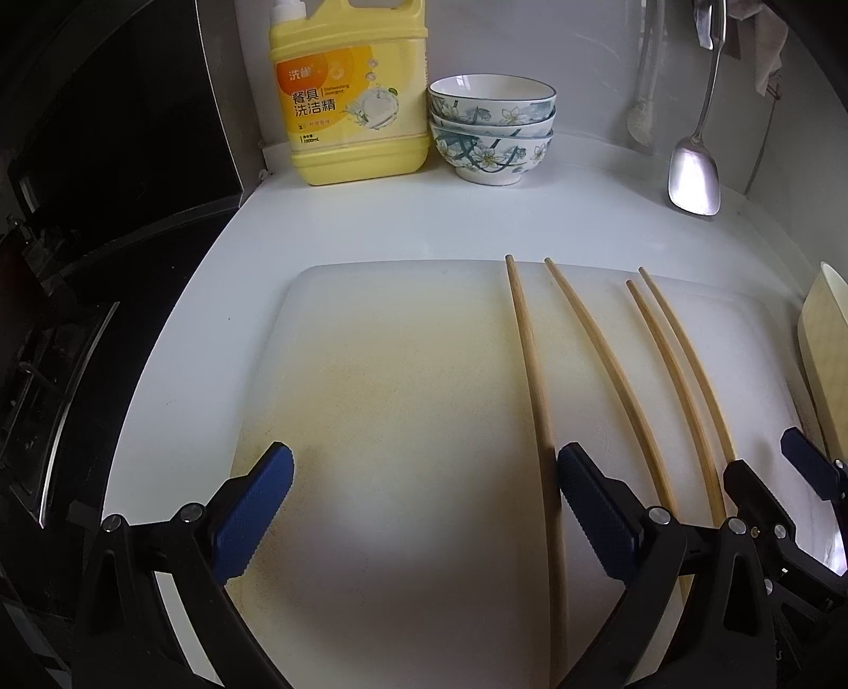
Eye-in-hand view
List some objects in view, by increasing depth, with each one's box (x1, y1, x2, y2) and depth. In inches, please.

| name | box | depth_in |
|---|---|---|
| white cutting board | [228, 261, 835, 689] | 3.9 |
| wooden chopstick | [506, 255, 568, 686] | 4.6 |
| floral ceramic bowl | [428, 74, 556, 126] | 7.3 |
| floral ceramic bowl | [430, 110, 555, 138] | 8.4 |
| floral ceramic bowl | [430, 121, 552, 186] | 9.3 |

